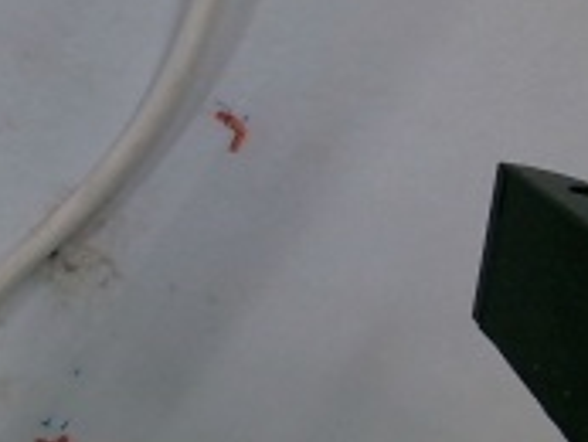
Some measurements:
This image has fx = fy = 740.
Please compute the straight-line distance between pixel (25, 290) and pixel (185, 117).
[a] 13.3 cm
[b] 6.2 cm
b
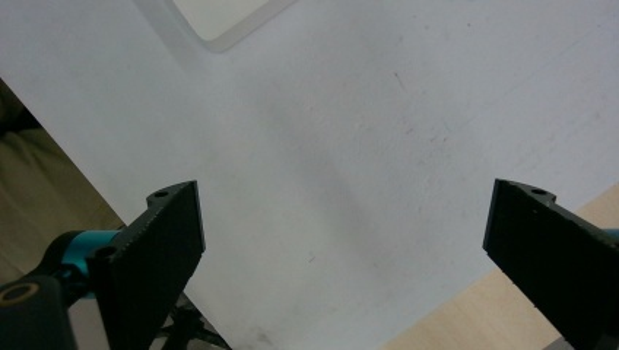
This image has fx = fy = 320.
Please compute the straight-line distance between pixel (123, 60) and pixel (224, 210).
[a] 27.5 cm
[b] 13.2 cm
b
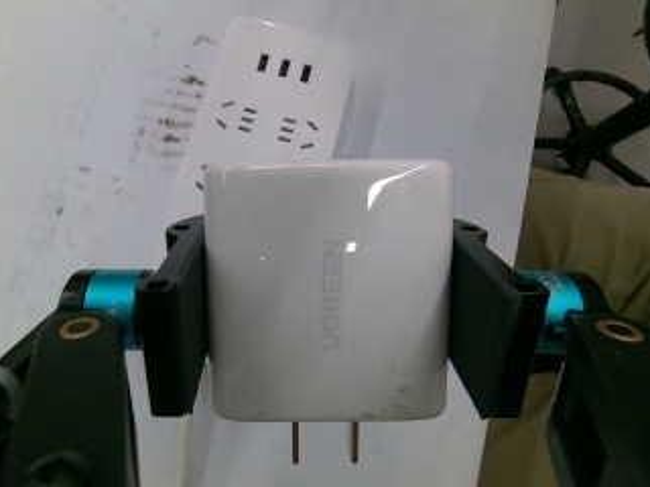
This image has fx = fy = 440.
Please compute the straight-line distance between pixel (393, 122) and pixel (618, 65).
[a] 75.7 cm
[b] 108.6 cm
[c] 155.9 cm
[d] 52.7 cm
b
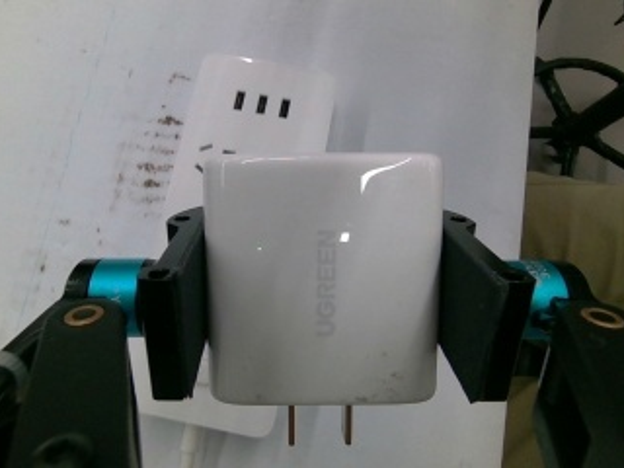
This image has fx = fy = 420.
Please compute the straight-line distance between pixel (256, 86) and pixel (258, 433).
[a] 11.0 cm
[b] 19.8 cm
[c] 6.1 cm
b
